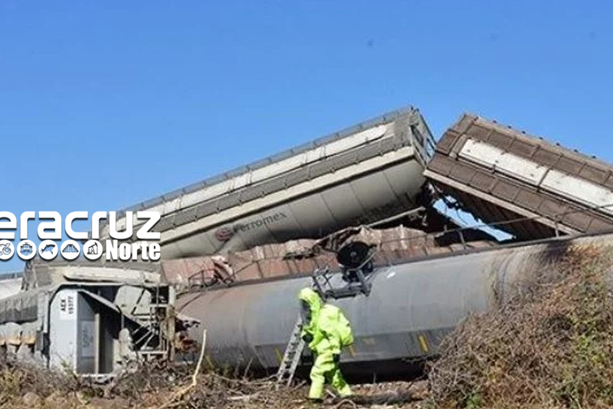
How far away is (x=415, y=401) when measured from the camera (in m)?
11.0

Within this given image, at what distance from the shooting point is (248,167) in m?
21.0

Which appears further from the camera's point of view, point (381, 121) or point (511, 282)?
point (381, 121)

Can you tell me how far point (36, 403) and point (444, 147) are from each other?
9144mm

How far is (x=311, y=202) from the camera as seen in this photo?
19.9m

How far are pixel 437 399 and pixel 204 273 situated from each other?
31.1ft

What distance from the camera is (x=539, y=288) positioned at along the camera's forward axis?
412 inches

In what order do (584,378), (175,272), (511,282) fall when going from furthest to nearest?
(175,272) → (511,282) → (584,378)

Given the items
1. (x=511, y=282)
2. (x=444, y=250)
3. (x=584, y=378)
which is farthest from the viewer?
(x=444, y=250)

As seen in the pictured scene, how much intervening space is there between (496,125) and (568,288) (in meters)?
8.35

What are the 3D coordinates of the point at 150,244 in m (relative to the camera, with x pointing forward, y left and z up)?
(21.17, 3.26, -0.83)

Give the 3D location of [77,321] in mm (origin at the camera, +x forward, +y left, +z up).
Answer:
(14644, 3315, -1682)

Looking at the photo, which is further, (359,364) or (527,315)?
(359,364)

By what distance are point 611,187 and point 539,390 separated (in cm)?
787

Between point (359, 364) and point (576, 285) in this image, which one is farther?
point (359, 364)

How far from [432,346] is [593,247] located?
2237mm

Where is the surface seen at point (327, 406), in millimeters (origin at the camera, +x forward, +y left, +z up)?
(10861, -226, -2159)

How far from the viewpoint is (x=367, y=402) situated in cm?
1135

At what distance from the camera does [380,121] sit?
1985cm

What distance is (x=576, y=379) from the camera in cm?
919

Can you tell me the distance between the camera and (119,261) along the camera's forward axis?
20.9 meters

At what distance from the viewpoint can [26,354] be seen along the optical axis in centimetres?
1481

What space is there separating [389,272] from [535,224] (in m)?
5.06
